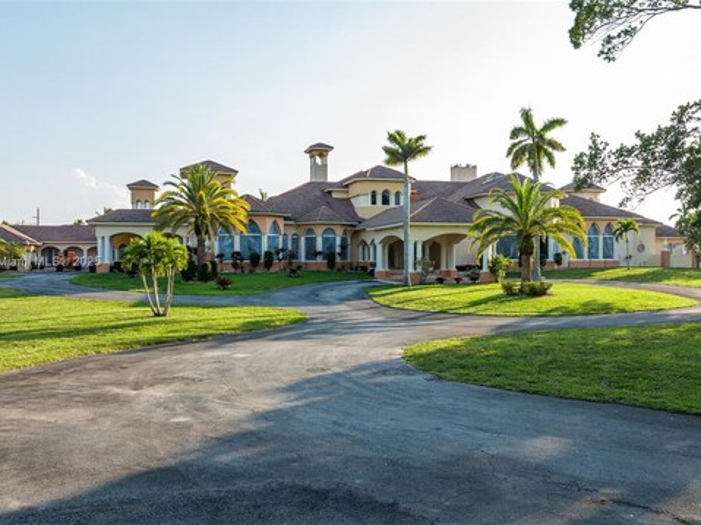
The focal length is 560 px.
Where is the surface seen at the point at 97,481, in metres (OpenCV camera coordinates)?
(-2.71, 2.35, 6.19)

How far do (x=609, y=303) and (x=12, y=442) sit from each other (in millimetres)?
23522

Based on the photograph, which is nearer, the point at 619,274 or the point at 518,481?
the point at 518,481

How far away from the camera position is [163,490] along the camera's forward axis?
5.89 metres

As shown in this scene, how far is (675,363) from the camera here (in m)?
11.6

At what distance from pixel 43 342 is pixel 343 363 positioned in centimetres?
926

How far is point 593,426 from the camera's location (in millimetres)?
7816

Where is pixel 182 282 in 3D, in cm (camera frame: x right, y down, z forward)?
(-1176, 144, 4017)

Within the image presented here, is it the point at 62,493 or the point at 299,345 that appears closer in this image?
the point at 62,493

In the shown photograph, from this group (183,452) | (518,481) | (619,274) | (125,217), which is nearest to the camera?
(518,481)

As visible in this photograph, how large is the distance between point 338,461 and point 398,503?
4.50 ft

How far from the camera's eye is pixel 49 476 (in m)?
6.39

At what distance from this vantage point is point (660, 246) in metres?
59.6

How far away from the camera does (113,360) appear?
46.8 ft

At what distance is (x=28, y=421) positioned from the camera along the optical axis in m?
8.73

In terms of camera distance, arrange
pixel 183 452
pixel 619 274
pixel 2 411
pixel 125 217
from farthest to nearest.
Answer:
pixel 125 217, pixel 619 274, pixel 2 411, pixel 183 452

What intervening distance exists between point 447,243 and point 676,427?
35999 millimetres

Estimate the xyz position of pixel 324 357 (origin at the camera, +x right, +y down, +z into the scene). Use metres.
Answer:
(-0.64, 2.36, 13.99)

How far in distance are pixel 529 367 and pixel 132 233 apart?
149ft

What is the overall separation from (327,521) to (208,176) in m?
38.7

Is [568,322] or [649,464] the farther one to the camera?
[568,322]

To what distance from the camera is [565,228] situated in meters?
30.1

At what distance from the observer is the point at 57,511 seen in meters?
5.48
